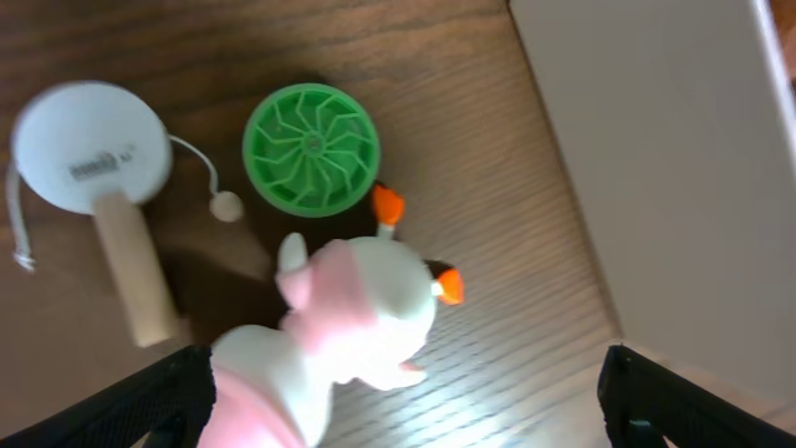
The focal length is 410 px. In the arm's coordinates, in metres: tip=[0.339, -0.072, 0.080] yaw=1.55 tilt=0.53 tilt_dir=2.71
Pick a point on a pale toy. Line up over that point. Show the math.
Pale toy: pixel (361, 291)
Spot straight below the gripper: (367, 326)
Offset right in the picture ≈ -0.002 m
Offset up in the picture ≈ 0.012 m
Picture right, in the arm's axes = (cos(yaw), sin(yaw)) = (cos(1.55), sin(1.55)) = (0.021, 1.000)
Picture up, in the arm's axes = (-sin(yaw), cos(yaw)) = (-1.000, 0.021)
Move = offset right * picture right + offset up * picture up = -0.002 * (0.021, 1.000) + 0.012 * (-1.000, 0.021) = (-0.012, -0.002) m
Target = tip + move = (0.339, -0.072) + (-0.012, -0.002) = (0.327, -0.074) m
Distance to move = sqrt((-0.012)^2 + (-0.002)^2) = 0.012 m
Lined up before moving (within 0.02 m)? 0.012 < 0.02, so yes
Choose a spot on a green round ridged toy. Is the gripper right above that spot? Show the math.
Green round ridged toy: pixel (311, 137)
Spot straight below the gripper: (367, 326)
Offset right in the picture ≈ -0.019 m
Offset up in the picture ≈ 0.069 m
Picture right, in the arm's axes = (cos(yaw), sin(yaw)) = (cos(1.55), sin(1.55)) = (0.021, 1.000)
Picture up, in the arm's axes = (-sin(yaw), cos(yaw)) = (-1.000, 0.021)
Move = offset right * picture right + offset up * picture up = -0.019 * (0.021, 1.000) + 0.069 * (-1.000, 0.021) = (-0.069, -0.018) m
Target = tip + move = (0.339, -0.072) + (-0.069, -0.018) = (0.270, -0.090) m
Distance to move = sqrt((-0.069)^2 + (-0.018)^2) = 0.071 m
Lined up (within 0.02 m)? 0.071 >= 0.02, so no
